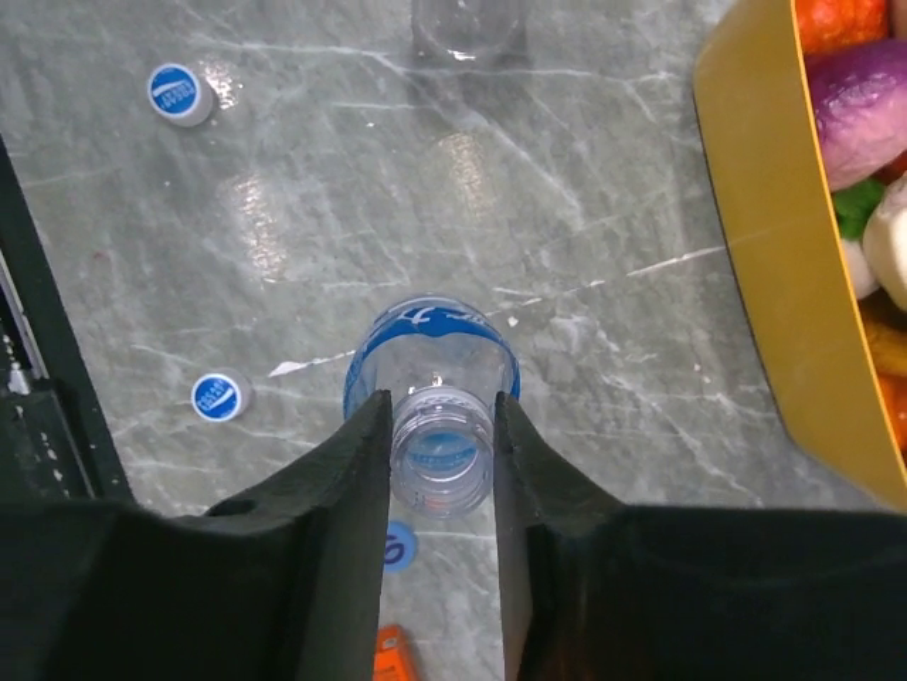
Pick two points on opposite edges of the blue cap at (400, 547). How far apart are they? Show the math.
Actual size ≈ 3.0 cm
Edge pixels: (398, 570), (403, 524)
Size in the image = √((403 - 398)² + (570 - 524)²) = 46 px
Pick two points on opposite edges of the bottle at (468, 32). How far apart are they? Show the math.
Actual size ≈ 6.4 cm
Edge pixels: (413, 32), (523, 32)
Size in the image = 523 - 413 = 110 px
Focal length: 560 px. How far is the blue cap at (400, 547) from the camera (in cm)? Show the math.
Distance from the camera = focal length · actual size / size in the image = 560 · 3.0 / 46 = 36.5 cm
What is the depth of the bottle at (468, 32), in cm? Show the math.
Distance from the camera = focal length · actual size / size in the image = 560 · 6.4 / 110 = 32.6 cm
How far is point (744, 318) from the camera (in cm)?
35.0
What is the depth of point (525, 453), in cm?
10.0
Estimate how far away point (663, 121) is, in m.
0.333
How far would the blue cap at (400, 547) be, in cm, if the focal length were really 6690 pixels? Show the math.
Distance from the camera = focal length · actual size / size in the image = 6690 · 3.0 / 46 = 436.3 cm
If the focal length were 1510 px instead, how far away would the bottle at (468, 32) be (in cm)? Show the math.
Distance from the camera = focal length · actual size / size in the image = 1510 · 6.4 / 110 = 87.9 cm
